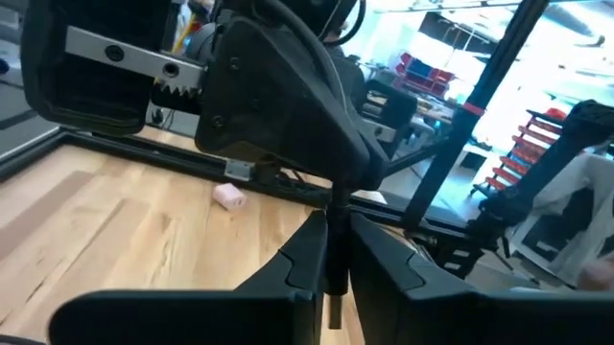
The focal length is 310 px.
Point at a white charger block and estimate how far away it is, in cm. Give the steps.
Position in the image: (231, 197)
Endpoints: (217, 186), (241, 206)
Size in the image = √((241 − 217)² + (206 − 186)²) = 31 px
Physical size ≈ 5.6 cm
Distance from the camera = focal length × physical size / size in the image = 310 × 5.6 / 31 = 56.0 cm
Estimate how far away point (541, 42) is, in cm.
369.5
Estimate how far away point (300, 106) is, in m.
0.109
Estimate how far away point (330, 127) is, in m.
0.101
